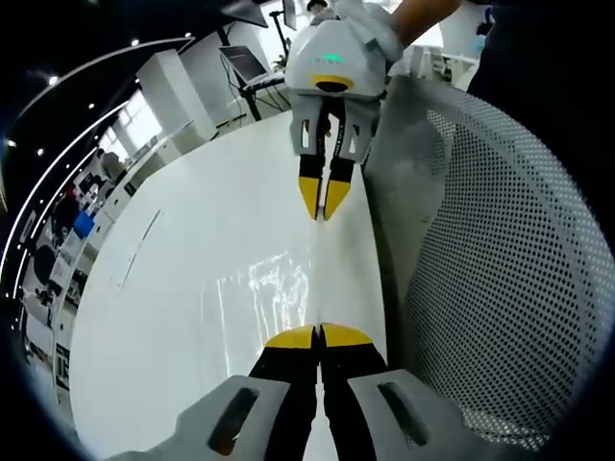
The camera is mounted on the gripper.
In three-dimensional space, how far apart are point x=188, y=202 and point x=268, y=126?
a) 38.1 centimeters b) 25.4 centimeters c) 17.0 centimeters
a) 38.1 centimeters
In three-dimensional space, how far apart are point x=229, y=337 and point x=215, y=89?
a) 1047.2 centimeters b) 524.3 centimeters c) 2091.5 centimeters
b) 524.3 centimeters
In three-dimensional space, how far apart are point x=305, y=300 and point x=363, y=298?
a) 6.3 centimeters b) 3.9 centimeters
a) 6.3 centimeters
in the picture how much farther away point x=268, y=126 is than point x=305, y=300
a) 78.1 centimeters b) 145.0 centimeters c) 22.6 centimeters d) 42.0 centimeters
d) 42.0 centimeters
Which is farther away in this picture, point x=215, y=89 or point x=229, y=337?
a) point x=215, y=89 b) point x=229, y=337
a) point x=215, y=89
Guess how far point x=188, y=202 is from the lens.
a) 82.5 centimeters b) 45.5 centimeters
b) 45.5 centimeters
